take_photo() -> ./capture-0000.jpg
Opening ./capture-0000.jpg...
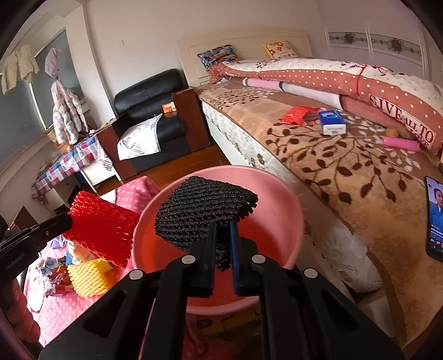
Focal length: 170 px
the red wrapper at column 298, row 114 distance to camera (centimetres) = 35.9
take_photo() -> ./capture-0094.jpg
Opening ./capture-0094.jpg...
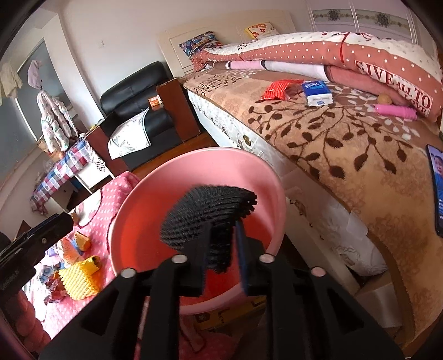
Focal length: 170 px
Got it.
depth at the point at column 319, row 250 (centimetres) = 31.6
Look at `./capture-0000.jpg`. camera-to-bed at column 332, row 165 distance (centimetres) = 25.2
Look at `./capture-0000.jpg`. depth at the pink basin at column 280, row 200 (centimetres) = 23.7
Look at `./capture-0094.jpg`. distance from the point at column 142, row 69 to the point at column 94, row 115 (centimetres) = 78.6
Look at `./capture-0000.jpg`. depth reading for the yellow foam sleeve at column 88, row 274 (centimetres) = 17.0
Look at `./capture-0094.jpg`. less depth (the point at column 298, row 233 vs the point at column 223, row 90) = point at column 298, row 233
